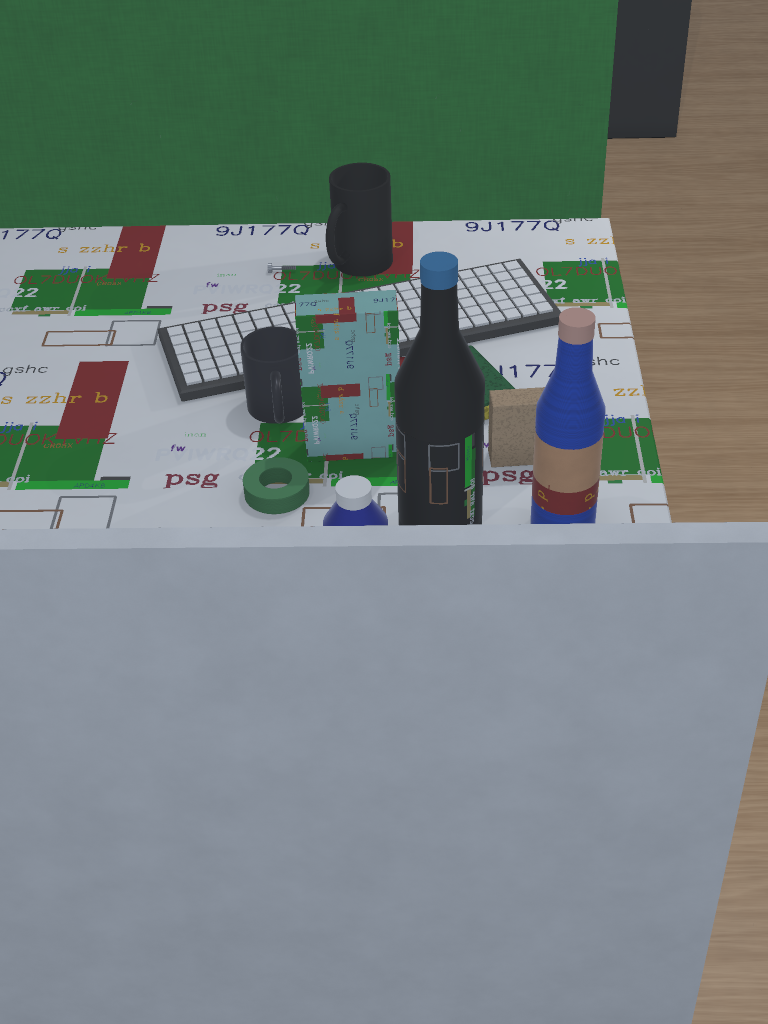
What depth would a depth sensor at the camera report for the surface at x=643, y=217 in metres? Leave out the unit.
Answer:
3.16
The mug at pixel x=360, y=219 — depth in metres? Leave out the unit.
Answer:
1.61
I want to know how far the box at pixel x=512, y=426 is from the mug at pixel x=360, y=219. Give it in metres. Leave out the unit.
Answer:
0.39
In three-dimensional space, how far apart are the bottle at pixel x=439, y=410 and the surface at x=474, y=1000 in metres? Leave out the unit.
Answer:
0.54
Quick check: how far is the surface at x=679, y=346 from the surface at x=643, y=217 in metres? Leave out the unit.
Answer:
0.52
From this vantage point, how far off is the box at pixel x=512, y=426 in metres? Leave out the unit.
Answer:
1.35
